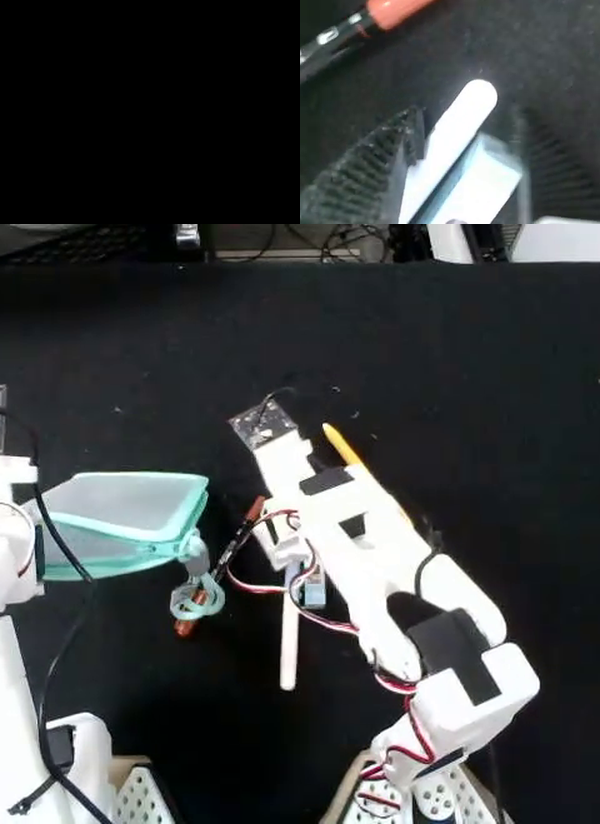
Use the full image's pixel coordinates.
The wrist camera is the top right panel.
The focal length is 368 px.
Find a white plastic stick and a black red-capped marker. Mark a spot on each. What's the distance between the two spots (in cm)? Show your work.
White plastic stick: pixel (476, 101), depth ≈ 12.0 cm
Black red-capped marker: pixel (326, 46), depth ≈ 11.0 cm
Gap across the image ≈ 4.8 cm
Depth gap = 12.0 - 11.0 = 1.0 cm
Distance = √(gap across the image² + depth gap²) = √(4.8² + 1.0²) = 4.9 cm
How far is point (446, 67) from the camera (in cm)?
12.0
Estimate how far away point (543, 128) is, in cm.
11.6
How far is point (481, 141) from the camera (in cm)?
12.2
